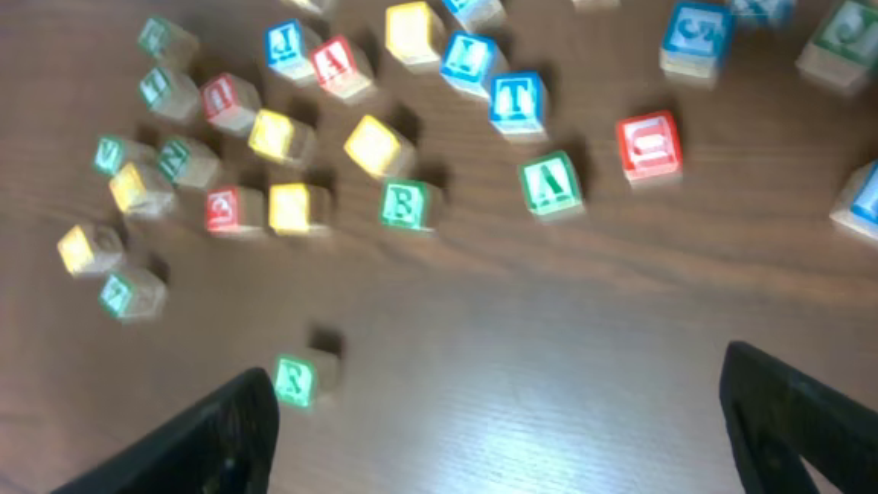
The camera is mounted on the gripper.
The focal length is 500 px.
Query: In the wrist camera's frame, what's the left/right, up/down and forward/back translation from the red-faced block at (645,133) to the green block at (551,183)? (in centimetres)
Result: left: 5.1 cm / down: 2.7 cm / forward: 1.4 cm
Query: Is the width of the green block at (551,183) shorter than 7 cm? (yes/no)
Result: yes
